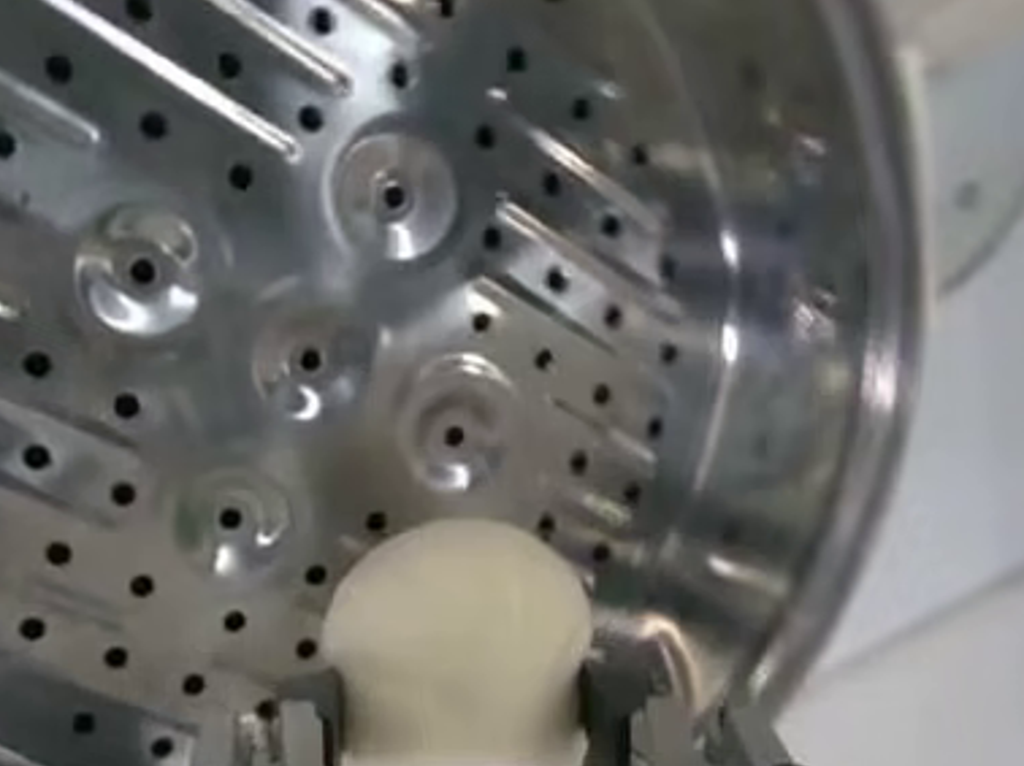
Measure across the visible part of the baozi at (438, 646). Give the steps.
True size ~ 6.6 cm
Endpoints: (321, 646), (589, 646)
Apparent size = 589 - 321 = 268 px
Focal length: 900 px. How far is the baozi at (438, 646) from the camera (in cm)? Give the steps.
Depth = focal length * true size / apparent size = 900 * 6.6 / 268 = 22.2 cm
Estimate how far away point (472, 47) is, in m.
0.251
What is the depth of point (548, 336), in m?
0.280
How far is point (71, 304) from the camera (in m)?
0.234
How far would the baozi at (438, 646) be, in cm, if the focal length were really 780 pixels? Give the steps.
Depth = focal length * true size / apparent size = 780 * 6.6 / 268 = 19.2 cm
